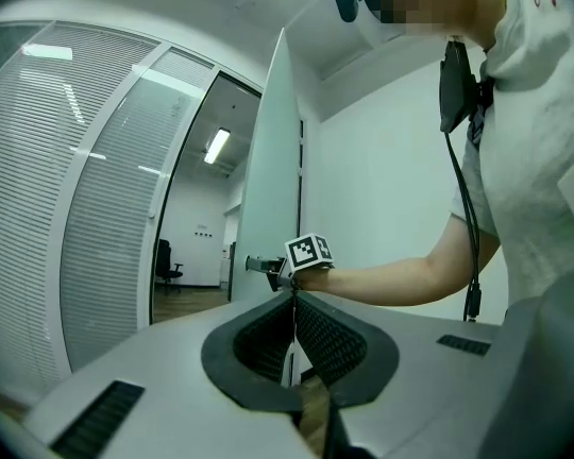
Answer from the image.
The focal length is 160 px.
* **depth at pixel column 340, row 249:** 113.5 centimeters
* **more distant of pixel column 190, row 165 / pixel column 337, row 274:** pixel column 190, row 165
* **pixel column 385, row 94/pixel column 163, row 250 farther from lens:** pixel column 163, row 250
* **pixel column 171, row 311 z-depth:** 199.2 centimeters
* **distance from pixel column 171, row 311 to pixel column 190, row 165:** 349.8 centimeters
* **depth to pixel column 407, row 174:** 82.0 centimeters
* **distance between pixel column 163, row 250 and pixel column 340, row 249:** 375.7 centimeters
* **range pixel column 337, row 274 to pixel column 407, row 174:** 92.2 centimeters
